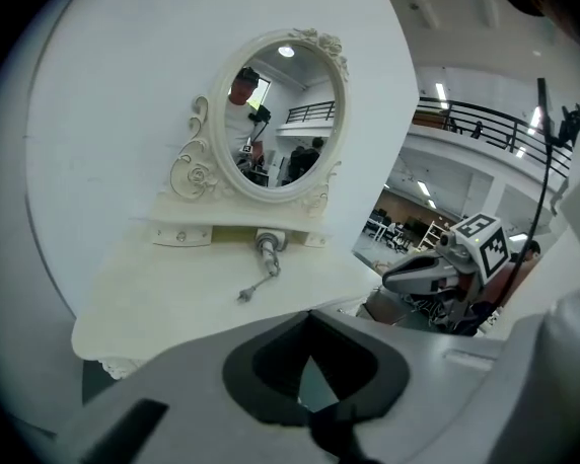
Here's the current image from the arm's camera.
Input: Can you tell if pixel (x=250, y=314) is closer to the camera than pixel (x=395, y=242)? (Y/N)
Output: Y
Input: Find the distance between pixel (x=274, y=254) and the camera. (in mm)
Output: 448
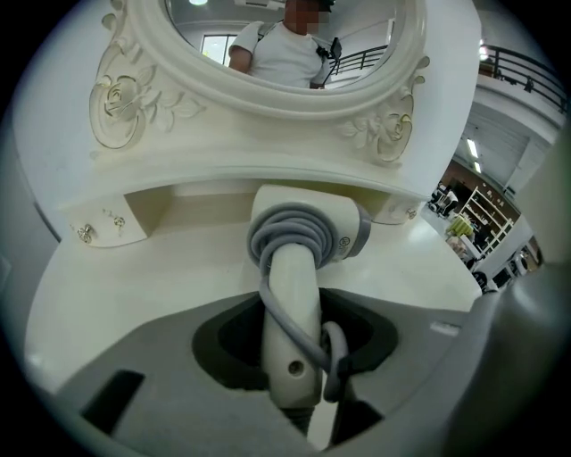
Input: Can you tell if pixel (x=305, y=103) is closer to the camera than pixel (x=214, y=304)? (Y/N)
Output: N
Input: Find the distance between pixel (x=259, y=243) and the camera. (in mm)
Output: 106
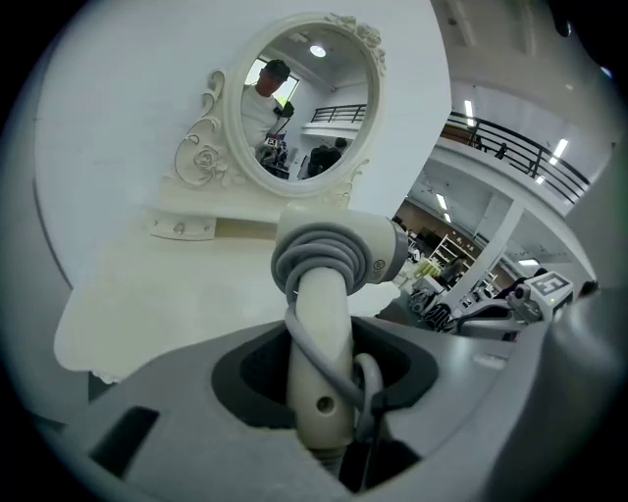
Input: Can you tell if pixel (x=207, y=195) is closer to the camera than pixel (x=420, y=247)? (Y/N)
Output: Y
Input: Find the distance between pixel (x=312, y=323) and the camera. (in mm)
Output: 89
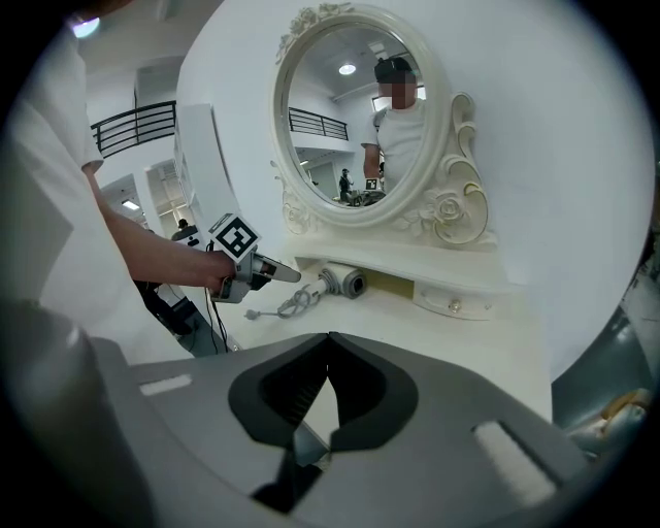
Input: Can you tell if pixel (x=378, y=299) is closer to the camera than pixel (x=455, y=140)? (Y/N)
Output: N
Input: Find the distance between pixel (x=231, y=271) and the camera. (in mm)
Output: 254
